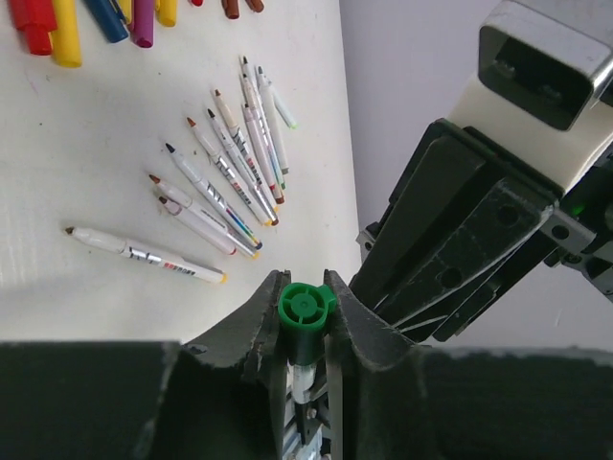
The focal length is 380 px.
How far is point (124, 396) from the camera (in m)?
0.031
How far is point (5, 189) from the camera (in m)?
0.157
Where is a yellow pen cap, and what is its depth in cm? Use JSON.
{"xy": [67, 47], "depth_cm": 17.9}
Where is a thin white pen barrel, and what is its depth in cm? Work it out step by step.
Location: (264, 91)
Opposite edges: (263, 86), (285, 173)
Size in the image = sqrt((285 - 263)^2 + (173 - 86)^2) = 90 px
Actual size: about 9.1 cm
Depth = focal length * actual size / size in the image = 380 * 9.1 / 90 = 38.4 cm
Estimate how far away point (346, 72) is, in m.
0.777
